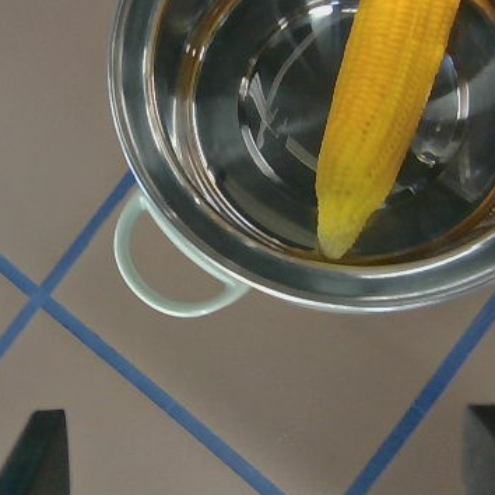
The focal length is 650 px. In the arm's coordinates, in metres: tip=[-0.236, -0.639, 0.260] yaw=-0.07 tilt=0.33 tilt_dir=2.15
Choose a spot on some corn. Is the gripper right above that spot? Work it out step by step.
Corn: at (396, 44)
Where the gripper would land: (313, 342)
Offset right in the image ≈ 0.053 m
Offset up in the image ≈ 0.159 m
Image right, in the arm's axes = (cos(yaw), sin(yaw)) = (cos(-0.07), sin(-0.07)) = (0.998, -0.070)
Image up, in the arm's axes = (-sin(yaw), cos(yaw)) = (0.070, 0.998)
Move = offset right × image right + offset up × image up = 0.053 × (0.998, -0.070) + 0.159 × (0.070, 0.998) = (0.064, 0.155) m
New position = tip + move = (-0.236, -0.639) + (0.064, 0.155) = (-0.172, -0.484) m
Distance to move = √(0.064² + 0.155²) = 0.168 m
Lined up (within 0.02 m)? 0.168 ≥ 0.02, so no
